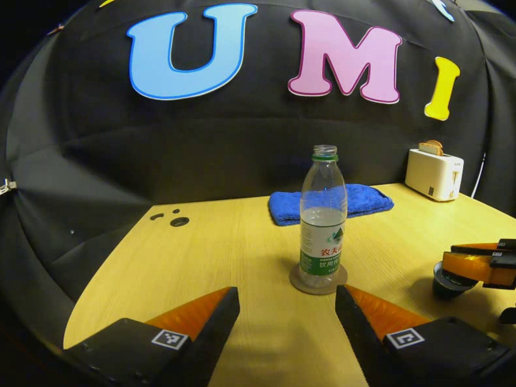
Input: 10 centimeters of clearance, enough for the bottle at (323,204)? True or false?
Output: True
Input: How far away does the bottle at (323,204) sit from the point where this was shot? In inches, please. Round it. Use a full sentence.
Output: Along the camera's viewing axis, the bottle at (323,204) is 9 inches out.
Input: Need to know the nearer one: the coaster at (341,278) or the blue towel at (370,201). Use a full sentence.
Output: Weighing the coaster at (341,278) against the blue towel at (370,201) for camera distance, the nearer is the coaster.
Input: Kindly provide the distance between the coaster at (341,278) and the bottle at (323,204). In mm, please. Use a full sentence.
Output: The straight-line distance between the coaster at (341,278) and the bottle at (323,204) is 156 millimeters.
